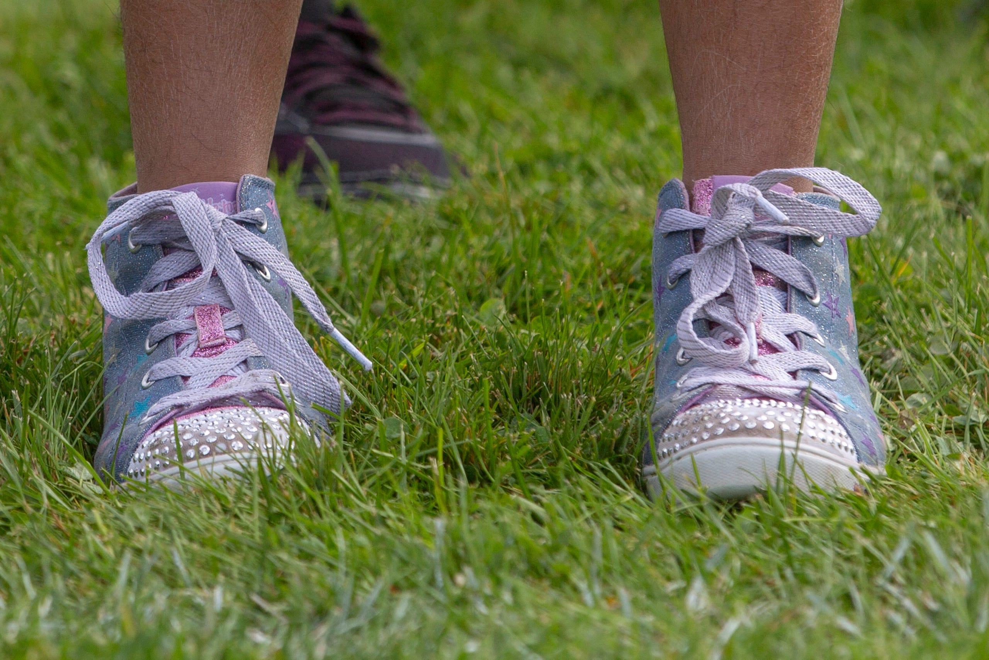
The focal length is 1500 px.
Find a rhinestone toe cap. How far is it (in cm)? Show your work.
Pixel: (755, 427)
Edge pixels: (670, 425), (843, 428)
Span in the image = √((843 - 670)² + (428 - 425)²) = 173 px
Physical span ≈ 6.2 cm
Depth = focal length × physical span / span in the image = 1500 × 6.2 / 173 = 53.8 cm
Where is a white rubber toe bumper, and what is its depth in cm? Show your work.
Pixel: (753, 448)
Edge pixels: (656, 450), (853, 448)
Span in the image = √((853 - 656)² + (450 - 448)²) = 197 px
Physical span ≈ 6.9 cm
Depth = focal length × physical span / span in the image = 1500 × 6.9 / 197 = 52.5 cm
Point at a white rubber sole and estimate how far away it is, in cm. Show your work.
Pixel: (751, 467)
Edge pixels: (645, 471), (866, 467)
Span in the image = √((866 - 645)² + (471 - 467)²) = 221 px
Physical span ≈ 7.7 cm
Depth = focal length × physical span / span in the image = 1500 × 7.7 / 221 = 52.3 cm
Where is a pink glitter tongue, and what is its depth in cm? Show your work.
Pixel: (762, 275)
Edge pixels: (724, 176), (740, 392)
Span in the image = √((740 - 724)² + (392 - 176)²) = 217 px
Physical span ≈ 8.4 cm
Depth = focal length × physical span / span in the image = 1500 × 8.4 / 217 = 58.1 cm
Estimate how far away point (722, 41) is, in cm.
57.1
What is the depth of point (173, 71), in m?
0.570
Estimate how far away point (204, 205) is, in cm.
57.2
